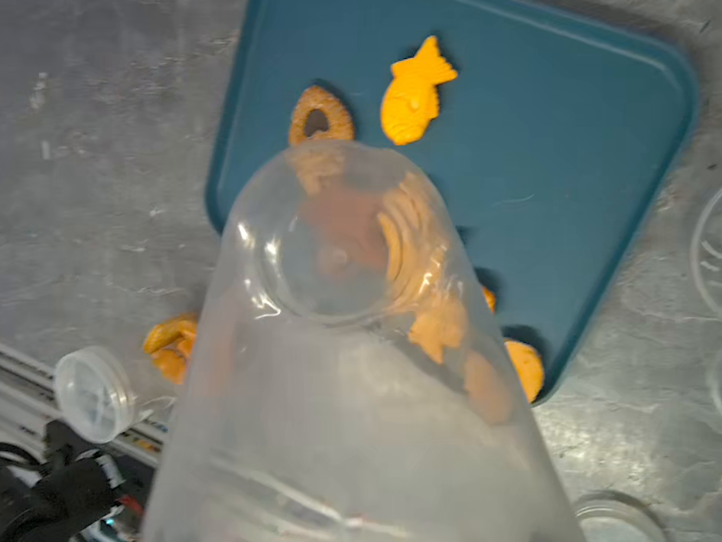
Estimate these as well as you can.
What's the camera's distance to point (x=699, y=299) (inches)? 11.6in
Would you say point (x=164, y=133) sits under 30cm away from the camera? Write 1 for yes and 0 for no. 0
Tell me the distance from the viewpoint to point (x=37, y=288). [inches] 22.9in
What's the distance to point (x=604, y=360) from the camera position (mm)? 321mm
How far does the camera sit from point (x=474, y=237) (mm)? 346mm
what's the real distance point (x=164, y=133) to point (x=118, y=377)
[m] 0.211m
